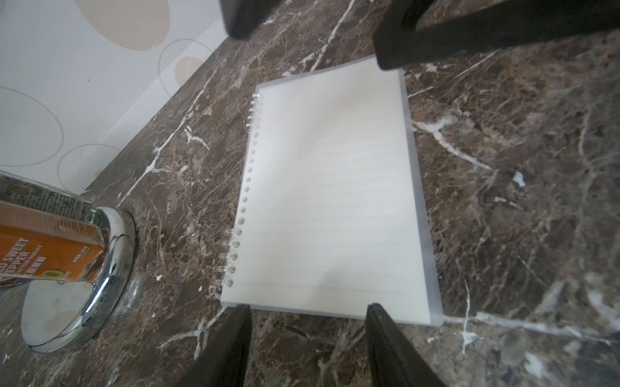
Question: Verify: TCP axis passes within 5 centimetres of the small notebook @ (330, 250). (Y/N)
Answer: Y

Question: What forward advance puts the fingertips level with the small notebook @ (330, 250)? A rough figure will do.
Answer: Roughly 6 centimetres.

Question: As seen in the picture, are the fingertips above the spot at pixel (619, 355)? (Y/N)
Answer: Y.

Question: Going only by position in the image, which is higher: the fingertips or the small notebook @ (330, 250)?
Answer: The small notebook @ (330, 250).

